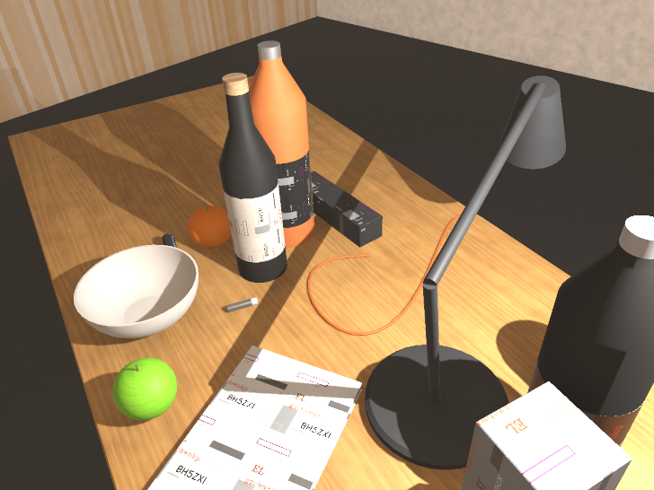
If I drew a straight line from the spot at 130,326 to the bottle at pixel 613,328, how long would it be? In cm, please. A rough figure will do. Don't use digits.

Fifty-three centimetres

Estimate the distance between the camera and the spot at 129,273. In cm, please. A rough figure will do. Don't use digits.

Seventy-nine centimetres

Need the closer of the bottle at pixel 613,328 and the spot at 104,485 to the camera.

The bottle at pixel 613,328

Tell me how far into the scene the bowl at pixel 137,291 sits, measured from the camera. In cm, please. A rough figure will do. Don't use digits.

Seventy-nine centimetres

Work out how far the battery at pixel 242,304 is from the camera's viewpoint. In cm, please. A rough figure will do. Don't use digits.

Seventy-six centimetres

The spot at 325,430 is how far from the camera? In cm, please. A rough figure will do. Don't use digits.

Fifty-nine centimetres

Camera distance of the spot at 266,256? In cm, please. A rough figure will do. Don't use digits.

Seventy-eight centimetres

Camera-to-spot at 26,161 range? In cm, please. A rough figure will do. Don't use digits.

One hundred fourteen centimetres

